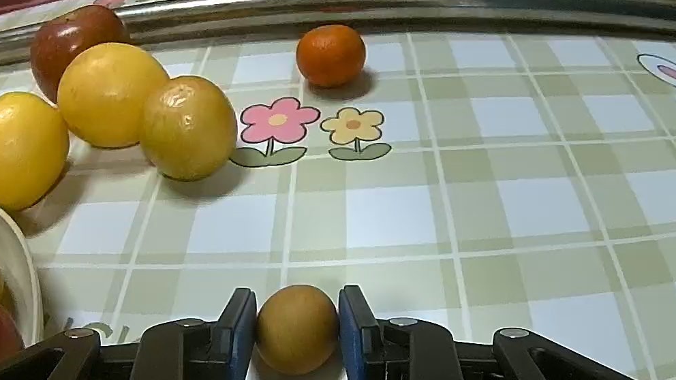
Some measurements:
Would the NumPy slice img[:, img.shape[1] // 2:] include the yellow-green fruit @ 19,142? No
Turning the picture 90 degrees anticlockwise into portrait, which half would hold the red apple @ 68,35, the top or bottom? Bottom
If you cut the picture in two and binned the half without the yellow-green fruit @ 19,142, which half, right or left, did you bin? Right
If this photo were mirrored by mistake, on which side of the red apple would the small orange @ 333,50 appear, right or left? Left
